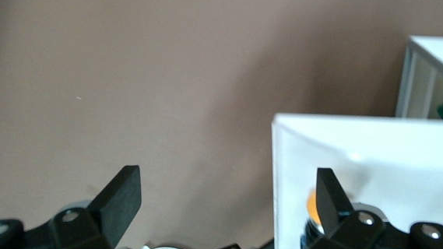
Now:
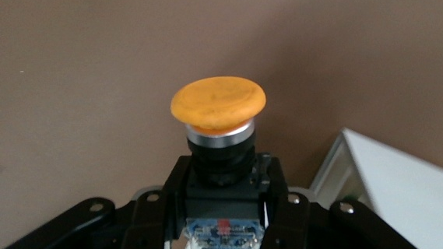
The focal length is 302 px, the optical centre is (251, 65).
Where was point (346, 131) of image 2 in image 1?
[414, 38]
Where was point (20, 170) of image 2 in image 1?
hidden
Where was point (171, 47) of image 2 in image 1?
[197, 21]
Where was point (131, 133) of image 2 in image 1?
[192, 121]
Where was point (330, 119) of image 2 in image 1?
[391, 33]
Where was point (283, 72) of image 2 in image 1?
[320, 1]
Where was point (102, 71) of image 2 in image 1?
[144, 71]
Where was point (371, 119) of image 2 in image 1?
[440, 15]
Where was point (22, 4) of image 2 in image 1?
[53, 34]
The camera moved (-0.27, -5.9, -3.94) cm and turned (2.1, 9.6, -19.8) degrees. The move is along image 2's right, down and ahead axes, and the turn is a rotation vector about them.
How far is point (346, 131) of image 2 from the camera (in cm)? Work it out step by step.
Same point in image 1: (414, 38)
Lens distortion: small
With the camera's turn undone = (414, 38) rotated by (-2.1, -9.6, 19.8) degrees = (352, 95)
Parallax in y = 95 - 131 = -36 px
Pixels from centre = 95 - 65 = 30 px
Depth = (focal length × move down - pixels from centre × move ahead) / parallax = (302 × (-5.9) - 30 × (-3.94)) / (-36) = (-1781.8 - (-118.2)) / (-36) = -1663.6 / (-36) = 46.2 cm
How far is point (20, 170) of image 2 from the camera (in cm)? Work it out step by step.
Same point in image 1: hidden, so can't triangulate
Depth by eye ≈ 57.7 cm
